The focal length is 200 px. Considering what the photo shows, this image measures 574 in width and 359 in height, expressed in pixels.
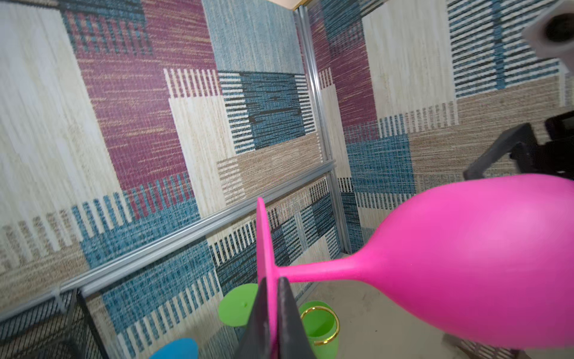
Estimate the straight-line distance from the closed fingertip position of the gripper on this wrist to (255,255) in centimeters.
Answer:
55.9

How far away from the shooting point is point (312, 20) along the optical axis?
757mm

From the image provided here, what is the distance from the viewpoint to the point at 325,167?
2.547 feet

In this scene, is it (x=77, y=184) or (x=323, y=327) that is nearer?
(x=77, y=184)

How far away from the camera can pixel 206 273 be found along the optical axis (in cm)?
51.5

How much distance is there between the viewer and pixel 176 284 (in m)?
0.467

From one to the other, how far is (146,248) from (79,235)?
10.8 cm

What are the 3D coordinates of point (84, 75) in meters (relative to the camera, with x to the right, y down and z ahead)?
(-0.343, -0.164, 0.359)

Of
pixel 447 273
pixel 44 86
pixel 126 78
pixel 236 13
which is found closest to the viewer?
pixel 447 273

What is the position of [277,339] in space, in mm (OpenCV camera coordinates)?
(1, 52, 67)

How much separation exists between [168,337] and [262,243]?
52.5 cm

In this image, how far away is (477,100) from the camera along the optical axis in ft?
1.657

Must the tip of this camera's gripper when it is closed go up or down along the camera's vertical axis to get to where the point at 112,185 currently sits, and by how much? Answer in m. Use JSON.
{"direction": "up", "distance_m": 0.029}

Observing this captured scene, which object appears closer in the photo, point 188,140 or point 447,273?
point 447,273

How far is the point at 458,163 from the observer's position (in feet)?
1.858

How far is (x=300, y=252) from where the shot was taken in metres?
0.749

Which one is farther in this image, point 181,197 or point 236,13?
point 236,13

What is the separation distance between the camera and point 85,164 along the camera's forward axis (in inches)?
14.23

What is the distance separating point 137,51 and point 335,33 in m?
0.622

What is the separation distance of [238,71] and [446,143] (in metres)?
0.629

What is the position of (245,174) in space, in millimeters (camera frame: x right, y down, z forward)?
(-89, 2, 598)

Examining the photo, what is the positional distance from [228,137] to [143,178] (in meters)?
0.223

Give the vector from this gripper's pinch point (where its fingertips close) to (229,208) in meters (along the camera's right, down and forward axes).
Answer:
(-0.116, 0.032, 0.410)

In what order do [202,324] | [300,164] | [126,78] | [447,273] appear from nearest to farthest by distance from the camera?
1. [447,273]
2. [126,78]
3. [202,324]
4. [300,164]

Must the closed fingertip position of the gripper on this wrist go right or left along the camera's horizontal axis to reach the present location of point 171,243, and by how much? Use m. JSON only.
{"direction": "left", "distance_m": 0.215}

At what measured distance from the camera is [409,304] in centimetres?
10.0

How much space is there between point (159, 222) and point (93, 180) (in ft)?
0.459
